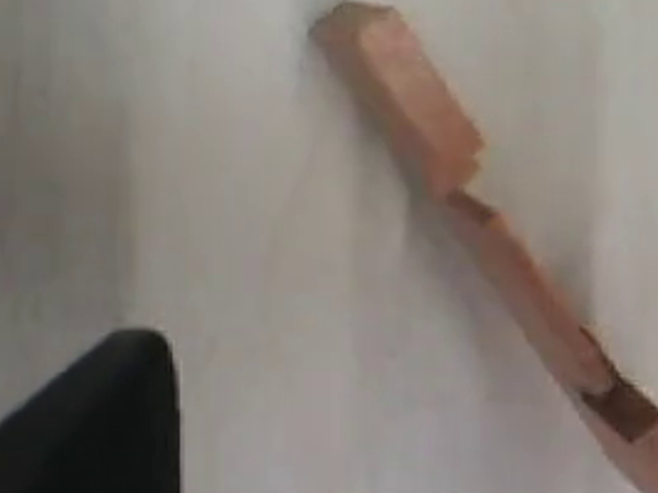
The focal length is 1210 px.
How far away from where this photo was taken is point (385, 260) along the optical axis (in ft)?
0.52

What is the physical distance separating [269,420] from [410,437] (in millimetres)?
19

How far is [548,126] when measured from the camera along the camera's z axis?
15.9 centimetres

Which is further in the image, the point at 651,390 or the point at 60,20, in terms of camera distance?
the point at 651,390

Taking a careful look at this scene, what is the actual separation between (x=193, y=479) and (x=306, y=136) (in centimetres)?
4.6

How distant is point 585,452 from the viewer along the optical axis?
17.1cm

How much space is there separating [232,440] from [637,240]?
60 millimetres

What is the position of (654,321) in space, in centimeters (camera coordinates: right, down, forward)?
(4.5, 1.1, 16.9)

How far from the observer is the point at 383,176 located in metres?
0.16

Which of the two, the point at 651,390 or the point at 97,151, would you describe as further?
the point at 651,390

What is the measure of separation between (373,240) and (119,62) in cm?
3.9

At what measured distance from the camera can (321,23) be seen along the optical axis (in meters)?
0.15

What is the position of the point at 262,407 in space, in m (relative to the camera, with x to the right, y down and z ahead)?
(-0.008, 0.021, 0.160)

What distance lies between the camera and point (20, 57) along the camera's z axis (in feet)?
0.47

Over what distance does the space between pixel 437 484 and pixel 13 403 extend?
56mm

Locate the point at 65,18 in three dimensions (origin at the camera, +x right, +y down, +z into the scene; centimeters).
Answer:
(-3.1, -2.7, 14.5)

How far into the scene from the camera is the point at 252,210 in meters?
0.15

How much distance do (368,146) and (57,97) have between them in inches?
1.52

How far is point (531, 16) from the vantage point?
0.510 feet

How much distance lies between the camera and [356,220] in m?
0.16
